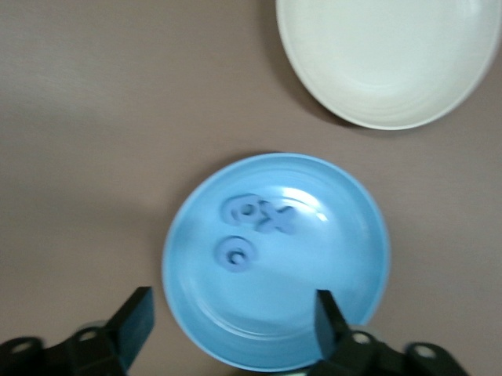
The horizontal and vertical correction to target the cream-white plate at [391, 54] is 135 mm to the right and 176 mm up.
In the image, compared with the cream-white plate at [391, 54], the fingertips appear lower.
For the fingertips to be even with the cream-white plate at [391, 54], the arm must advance 125 mm.
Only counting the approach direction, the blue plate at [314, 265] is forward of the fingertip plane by 123 mm.
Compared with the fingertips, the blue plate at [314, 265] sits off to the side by 68 mm to the right.
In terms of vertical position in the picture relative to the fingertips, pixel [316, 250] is further up.
